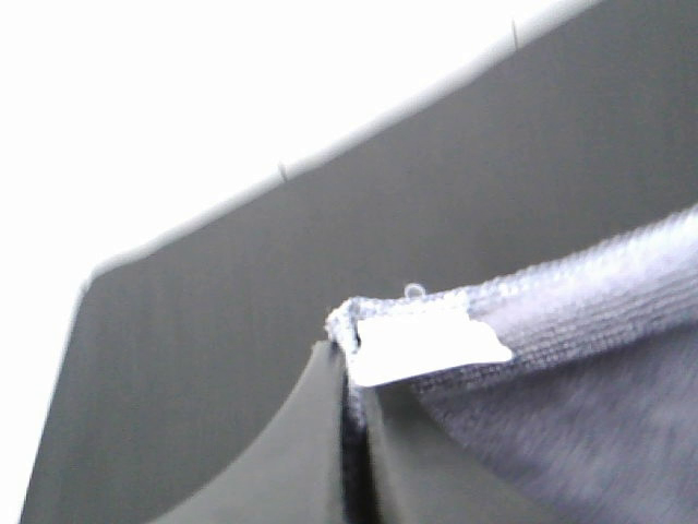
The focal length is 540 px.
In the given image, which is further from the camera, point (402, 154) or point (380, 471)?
point (402, 154)

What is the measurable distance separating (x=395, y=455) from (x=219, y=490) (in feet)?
0.077

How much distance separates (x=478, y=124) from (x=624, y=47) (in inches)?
5.48

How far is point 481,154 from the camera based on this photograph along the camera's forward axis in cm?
50.8

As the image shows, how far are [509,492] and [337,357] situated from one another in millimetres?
47

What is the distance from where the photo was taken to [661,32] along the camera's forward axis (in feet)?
1.552

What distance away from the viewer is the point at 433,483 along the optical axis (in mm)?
67

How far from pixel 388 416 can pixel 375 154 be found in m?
0.496

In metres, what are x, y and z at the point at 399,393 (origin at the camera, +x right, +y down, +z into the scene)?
(0.009, 0.027, 0.093)

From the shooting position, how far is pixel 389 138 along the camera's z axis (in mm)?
565

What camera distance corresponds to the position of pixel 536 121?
0.495m

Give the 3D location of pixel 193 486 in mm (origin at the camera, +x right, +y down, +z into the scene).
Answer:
(-146, 237, 518)

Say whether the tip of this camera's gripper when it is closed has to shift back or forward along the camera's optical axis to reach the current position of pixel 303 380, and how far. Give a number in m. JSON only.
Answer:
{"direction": "back", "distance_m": 0.024}

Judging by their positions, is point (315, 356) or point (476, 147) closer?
point (315, 356)

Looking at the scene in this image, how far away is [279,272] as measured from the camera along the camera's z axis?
22.40 inches

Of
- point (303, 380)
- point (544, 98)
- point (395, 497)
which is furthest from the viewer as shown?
point (544, 98)

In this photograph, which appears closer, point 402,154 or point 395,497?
point 395,497

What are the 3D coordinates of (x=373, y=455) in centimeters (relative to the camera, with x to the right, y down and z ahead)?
(0.4, 3.1, 7.8)

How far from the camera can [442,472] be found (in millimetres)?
70

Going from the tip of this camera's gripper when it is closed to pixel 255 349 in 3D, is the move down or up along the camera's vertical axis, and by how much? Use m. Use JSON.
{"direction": "down", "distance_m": 0.081}

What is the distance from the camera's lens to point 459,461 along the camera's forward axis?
0.073 m

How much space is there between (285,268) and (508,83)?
0.288m

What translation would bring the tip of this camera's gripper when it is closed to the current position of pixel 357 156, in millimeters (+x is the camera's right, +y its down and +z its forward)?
(11, -120, 458)

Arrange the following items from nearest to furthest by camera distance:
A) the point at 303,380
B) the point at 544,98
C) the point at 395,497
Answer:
the point at 395,497
the point at 303,380
the point at 544,98

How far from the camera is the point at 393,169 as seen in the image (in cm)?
54.8

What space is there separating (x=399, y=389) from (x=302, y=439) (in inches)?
0.87

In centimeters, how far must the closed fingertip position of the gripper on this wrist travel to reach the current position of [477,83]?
47.2
